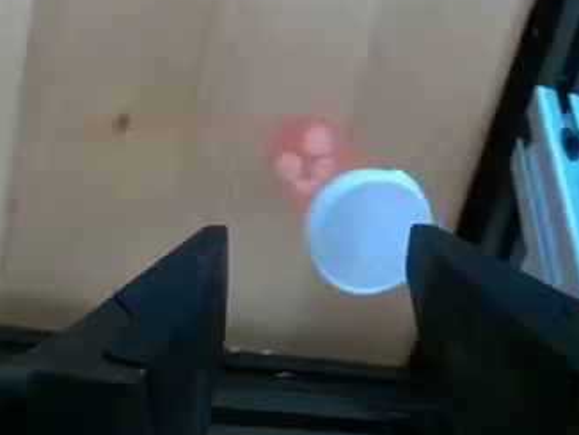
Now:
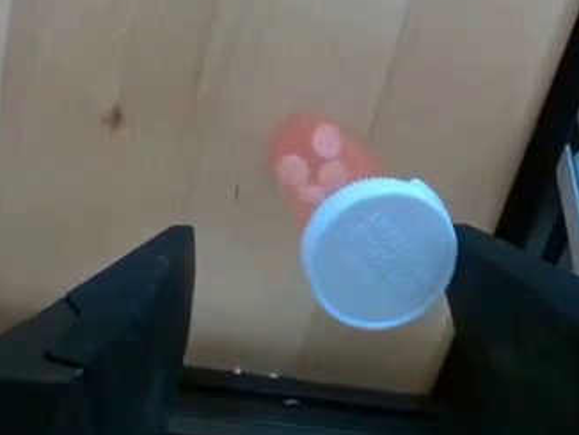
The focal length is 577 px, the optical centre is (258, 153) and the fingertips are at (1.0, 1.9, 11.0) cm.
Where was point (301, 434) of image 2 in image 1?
[295, 401]
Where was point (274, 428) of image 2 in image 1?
[270, 397]
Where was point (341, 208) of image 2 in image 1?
[335, 197]
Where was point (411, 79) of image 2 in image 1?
[384, 81]
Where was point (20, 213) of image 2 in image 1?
[38, 213]
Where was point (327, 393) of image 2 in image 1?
[316, 366]
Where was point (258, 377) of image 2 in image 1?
[254, 354]
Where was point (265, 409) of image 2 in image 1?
[262, 381]
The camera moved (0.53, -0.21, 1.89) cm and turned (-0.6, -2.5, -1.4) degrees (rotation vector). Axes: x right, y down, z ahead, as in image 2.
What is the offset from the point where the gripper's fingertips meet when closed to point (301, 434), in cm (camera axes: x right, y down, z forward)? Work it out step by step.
Match in image 1: (295, 401)
Lens distortion: small
With the camera's turn undone = (295, 401) rotated by (0.6, 2.5, 1.4) degrees = (314, 396)
Parallax in y = 396 - 434 = -38 px
Pixels from centre = 396 - 153 = 243 px
Depth = (focal length * move down - pixels from centre * move ahead) / parallax = (577 * (-0.21) - 243 * 1.89) / (-38) = (-121.17 - 459.27) / (-38) = -580.44 / (-38) = 15.3 cm
Right of the camera = (x - centre x) * depth / focal length = (301 - 258) * 15.3 / 577 = 1.1 cm
Down from the camera = (y - centre y) * depth / focal length = (434 - 153) * 15.3 / 577 = 7.5 cm
Offset = (right, down, depth) - fingertips = (1.1, 7.5, 15.3) - (1.0, 1.9, 11.0) = (0.1, 5.6, 4.3) cm
Is that point where the fingertips would close? no
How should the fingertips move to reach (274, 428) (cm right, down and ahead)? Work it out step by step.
Match in image 1: (270, 397)
Lens distortion: small
With the camera's turn undone = (270, 397) rotated by (0.6, 2.5, 1.4) degrees = (289, 391)
Parallax in y = 391 - 428 = -37 px
Pixels from centre = 391 - 153 = 238 px
Depth = (focal length * move down - pixels from centre * move ahead) / parallax = (577 * (-0.21) - 238 * 1.89) / (-37) = (-121.17 - 449.82) / (-37) = -570.99 / (-37) = 15.4 cm
Right of the camera = (x - centre x) * depth / focal length = (274 - 258) * 15.4 / 577 = 0.4 cm
Down from the camera = (y - centre y) * depth / focal length = (428 - 153) * 15.4 / 577 = 7.3 cm
Offset = (right, down, depth) - fingertips = (0.4, 7.3, 15.4) - (1.0, 1.9, 11.0) = (-0.6, 5.4, 4.4) cm
Is that point where the fingertips would close? no
